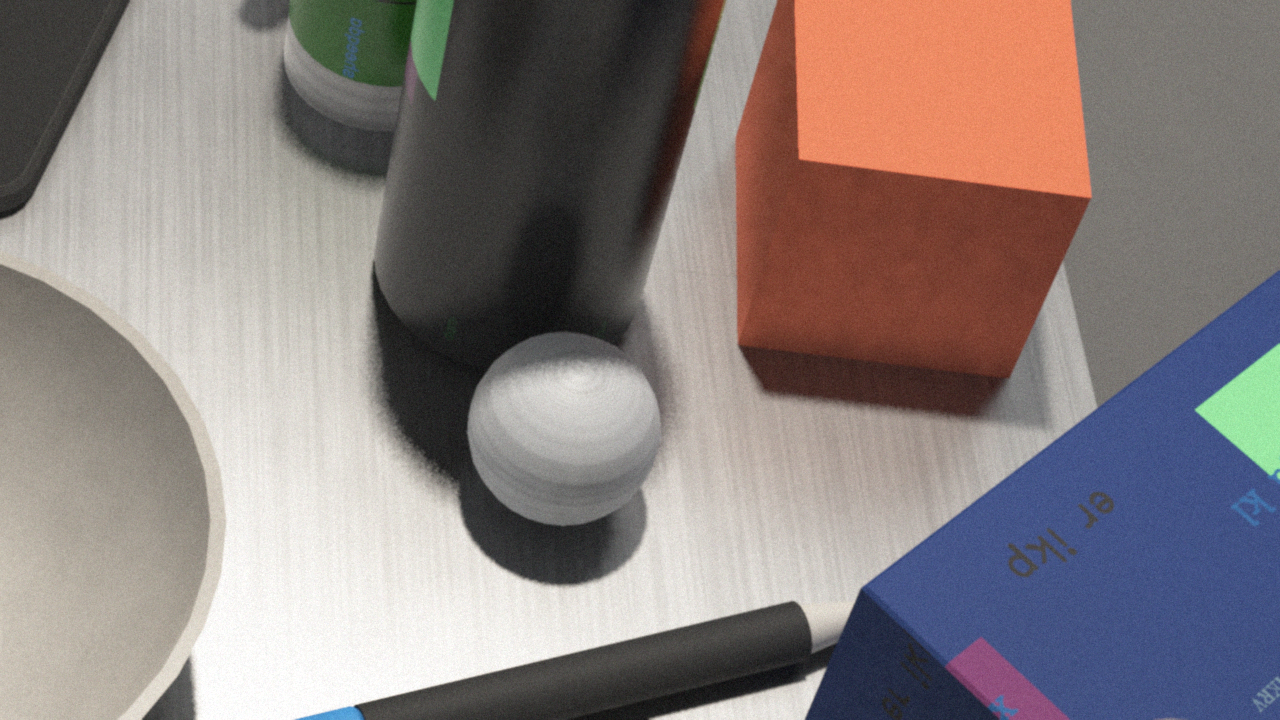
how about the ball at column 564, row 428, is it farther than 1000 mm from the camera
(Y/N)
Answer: N
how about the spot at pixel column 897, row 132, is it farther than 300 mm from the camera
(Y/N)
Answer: Y
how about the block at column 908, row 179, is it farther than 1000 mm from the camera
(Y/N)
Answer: N
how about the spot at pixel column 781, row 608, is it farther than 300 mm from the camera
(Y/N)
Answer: Y
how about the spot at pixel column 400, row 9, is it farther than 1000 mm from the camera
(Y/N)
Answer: N
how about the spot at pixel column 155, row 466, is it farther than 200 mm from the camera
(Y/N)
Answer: Y
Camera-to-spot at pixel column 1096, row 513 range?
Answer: 565 mm
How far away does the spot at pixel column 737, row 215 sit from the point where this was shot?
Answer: 684 mm
